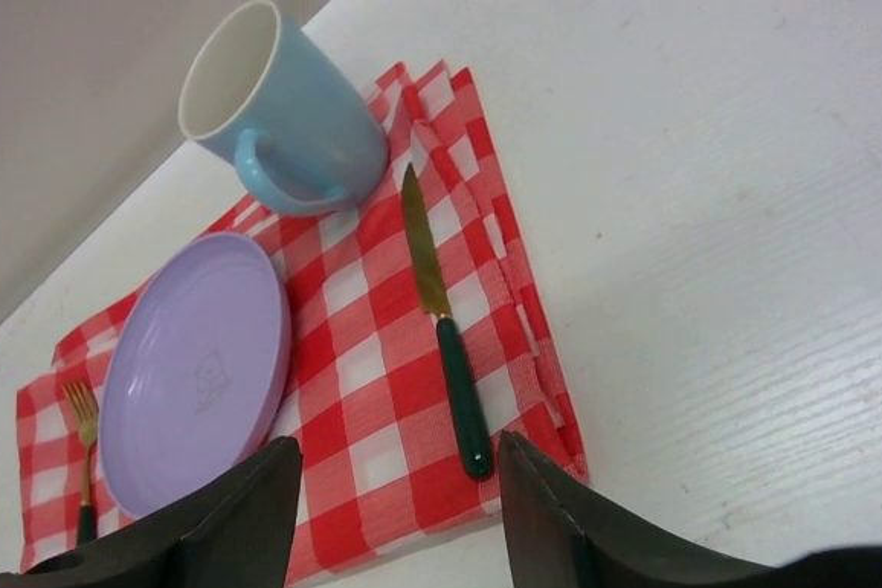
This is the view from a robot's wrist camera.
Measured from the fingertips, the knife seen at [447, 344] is 14.3 cm away.
